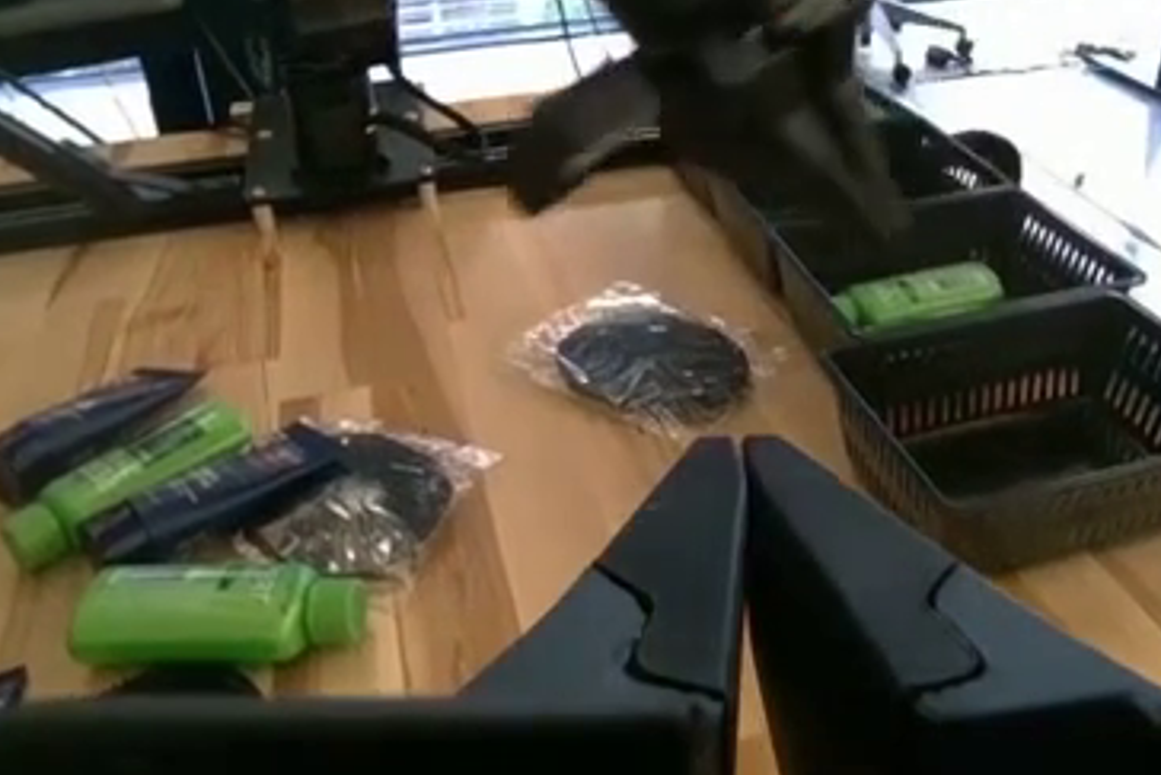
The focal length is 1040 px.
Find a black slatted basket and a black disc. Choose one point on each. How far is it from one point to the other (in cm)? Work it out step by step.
Black slatted basket: at (1057, 435), depth ≈ 47.4 cm
Black disc: at (652, 361), depth ≈ 52.3 cm
Offset in the image plane ≈ 18.8 cm
Depth offset = 52.3 - 47.4 = 4.9 cm
Straight-line distance = √(offset in the image plane² + depth offset²) = √(18.8² + 4.9²) = 19.4 cm
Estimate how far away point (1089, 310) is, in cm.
47.5
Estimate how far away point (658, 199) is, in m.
0.703
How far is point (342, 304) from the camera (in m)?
0.587
